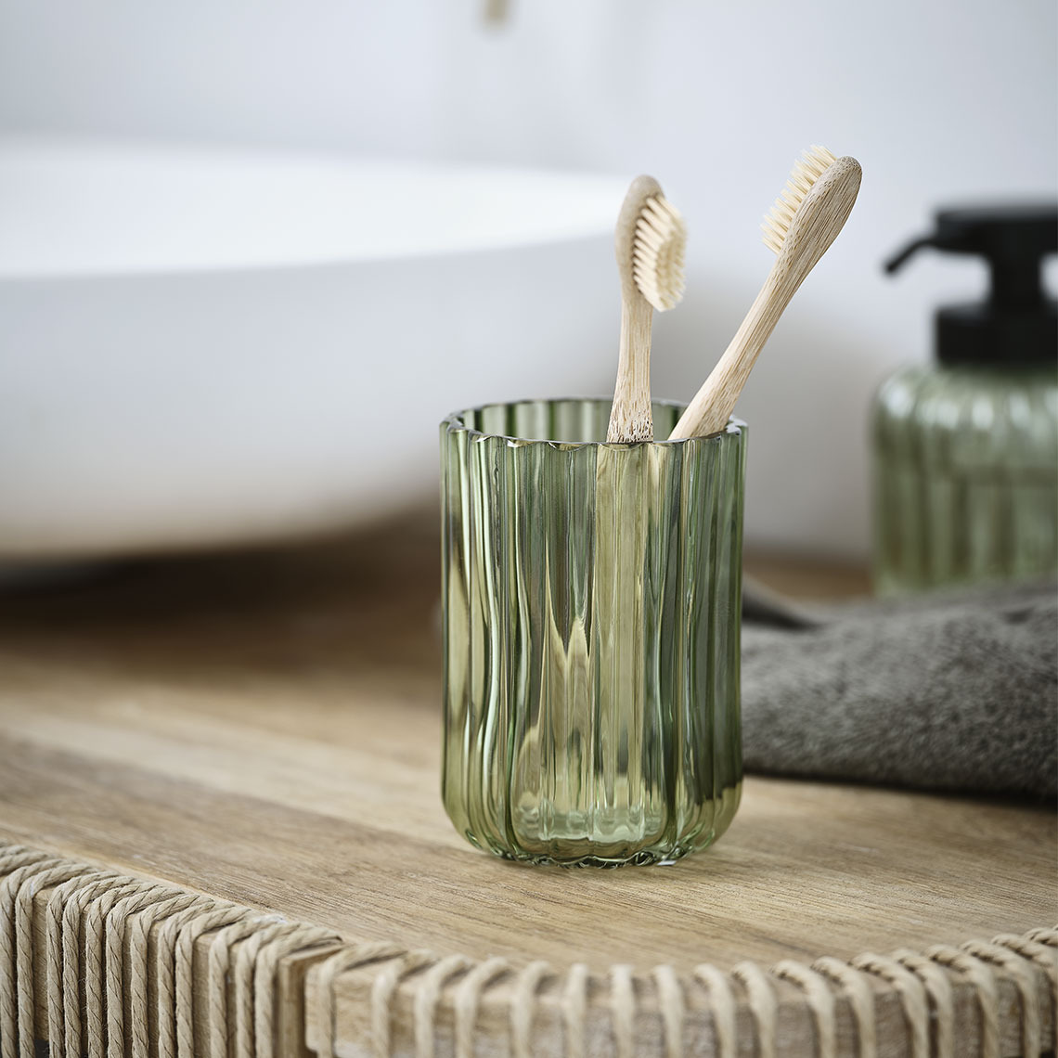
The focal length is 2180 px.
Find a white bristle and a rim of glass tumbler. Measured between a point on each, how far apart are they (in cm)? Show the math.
White bristle: at (659, 253), depth ≈ 48.2 cm
Rim of glass tumbler: at (462, 426), depth ≈ 52.6 cm
Difference in the image plane ≈ 5.8 cm
Depth difference = 52.6 - 48.2 = 4.4 cm
Straight-line distance = √(difference in the image plane² + depth difference²) = √(5.8² + 4.4²) = 7.3 cm
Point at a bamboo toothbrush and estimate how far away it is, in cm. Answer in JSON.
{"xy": [794, 262], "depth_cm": 49.3}
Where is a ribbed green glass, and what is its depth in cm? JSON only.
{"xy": [590, 635], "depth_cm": 51.0}
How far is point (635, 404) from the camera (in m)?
0.506
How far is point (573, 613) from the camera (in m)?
0.510
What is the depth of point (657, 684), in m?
0.514
